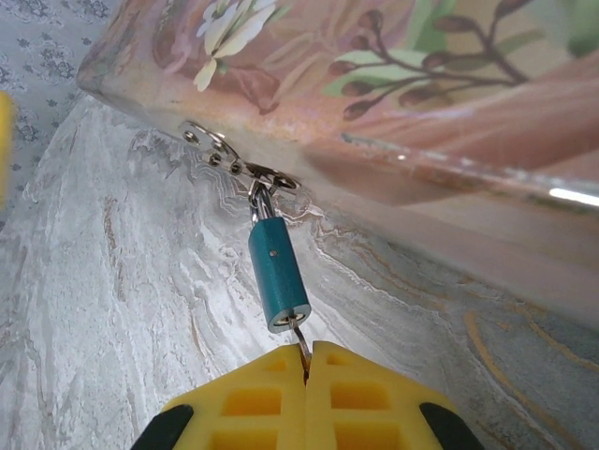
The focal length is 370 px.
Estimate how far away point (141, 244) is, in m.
0.251
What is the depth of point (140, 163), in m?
0.303
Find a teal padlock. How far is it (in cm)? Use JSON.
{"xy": [285, 305], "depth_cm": 8.3}
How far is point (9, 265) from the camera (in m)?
0.434
